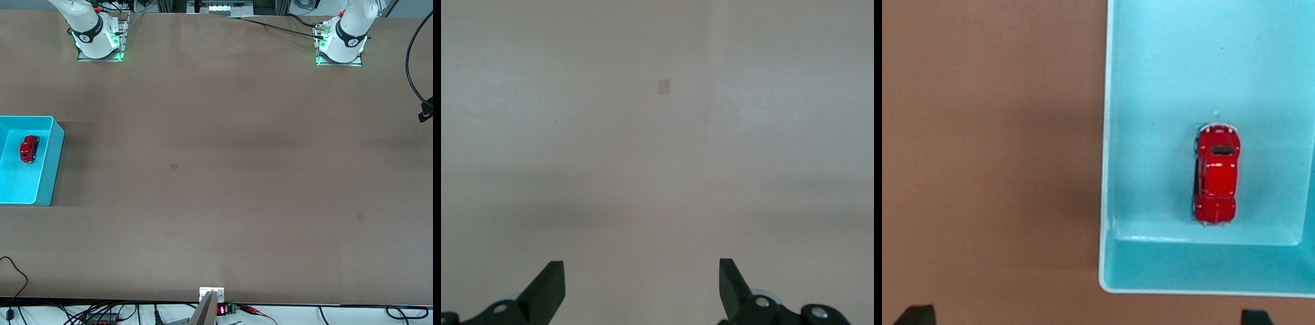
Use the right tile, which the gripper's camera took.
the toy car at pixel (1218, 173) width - 42 millimeters
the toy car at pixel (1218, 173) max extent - 101 millimeters
